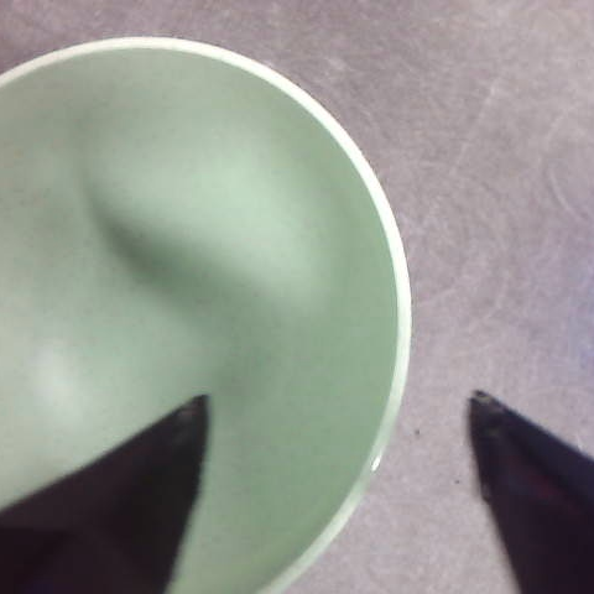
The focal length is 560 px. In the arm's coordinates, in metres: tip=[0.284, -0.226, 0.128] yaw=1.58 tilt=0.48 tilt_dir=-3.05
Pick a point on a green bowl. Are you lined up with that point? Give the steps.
Green bowl: at (171, 260)
Going straight down, the gripper lands at: (345, 401)
Offset right in the picture ≈ -0.071 m
Offset up in the picture ≈ 0.053 m
Picture right, in the arm's axes = (cos(yaw), sin(yaw)) = (cos(1.58), sin(1.58)) = (-0.009, 1.000)
Picture up, in the arm's axes = (-sin(yaw), cos(yaw)) = (-1.000, -0.009)
Move = offset right * picture right + offset up * picture up = -0.071 * (-0.009, 1.000) + 0.053 * (-1.000, -0.009) = (-0.052, -0.071) m
New position = tip + move = (0.284, -0.226) + (-0.052, -0.071) = (0.232, -0.297) m
Length of the move = sqrt((-0.052)^2 + (-0.071)^2) = 0.088 m
Lined up (within 0.02 m)? 0.088 >= 0.02, so no
